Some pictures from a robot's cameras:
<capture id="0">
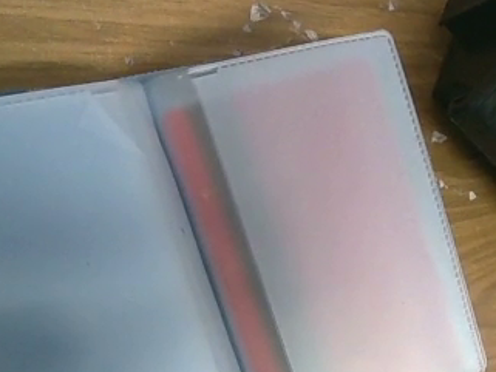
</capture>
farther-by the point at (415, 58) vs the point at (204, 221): 75mm
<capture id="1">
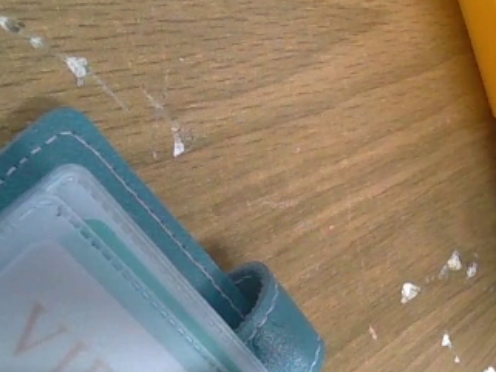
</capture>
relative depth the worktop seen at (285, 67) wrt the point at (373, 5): -21mm
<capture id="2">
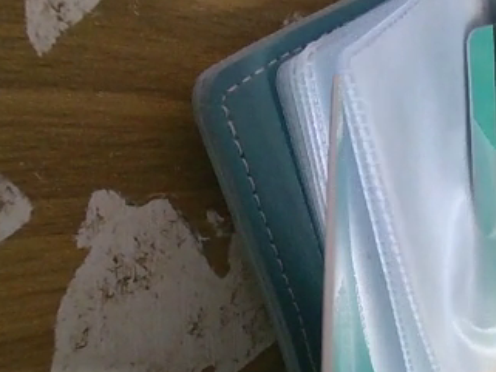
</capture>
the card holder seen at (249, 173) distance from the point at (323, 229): 17mm
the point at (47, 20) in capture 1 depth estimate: 99mm
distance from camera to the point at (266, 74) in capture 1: 128mm
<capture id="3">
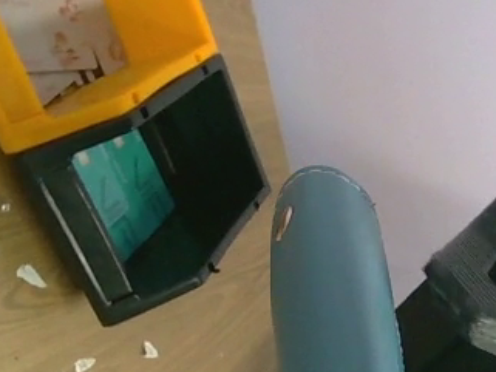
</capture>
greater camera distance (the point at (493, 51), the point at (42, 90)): the point at (493, 51)
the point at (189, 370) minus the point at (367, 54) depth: -229mm
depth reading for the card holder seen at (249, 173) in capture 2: 89mm
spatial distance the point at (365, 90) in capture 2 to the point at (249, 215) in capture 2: 28mm
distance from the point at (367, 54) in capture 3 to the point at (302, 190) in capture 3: 664mm
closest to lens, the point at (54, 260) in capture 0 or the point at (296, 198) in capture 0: the point at (54, 260) in capture 0
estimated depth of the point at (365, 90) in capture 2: 97mm
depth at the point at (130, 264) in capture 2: 87mm
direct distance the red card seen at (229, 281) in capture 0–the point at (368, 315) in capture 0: 36mm
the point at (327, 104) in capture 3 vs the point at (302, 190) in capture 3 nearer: the point at (302, 190) in capture 3
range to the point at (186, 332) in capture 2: 94mm
